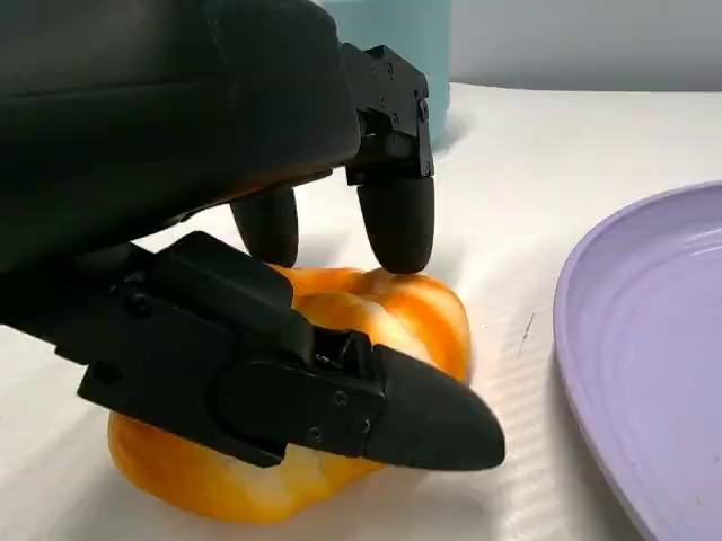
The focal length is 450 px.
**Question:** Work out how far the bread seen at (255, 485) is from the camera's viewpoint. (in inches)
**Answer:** 3.8 inches from the camera.

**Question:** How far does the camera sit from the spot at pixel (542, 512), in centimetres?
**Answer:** The depth is 10.3 centimetres.

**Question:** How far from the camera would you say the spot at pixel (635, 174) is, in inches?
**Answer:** The depth is 9.3 inches.

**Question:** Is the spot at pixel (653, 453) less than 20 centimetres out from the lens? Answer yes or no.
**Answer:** yes

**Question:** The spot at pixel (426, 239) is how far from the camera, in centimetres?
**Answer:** The spot at pixel (426, 239) sits about 15.7 centimetres away.

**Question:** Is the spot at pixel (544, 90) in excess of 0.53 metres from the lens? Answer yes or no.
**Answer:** no

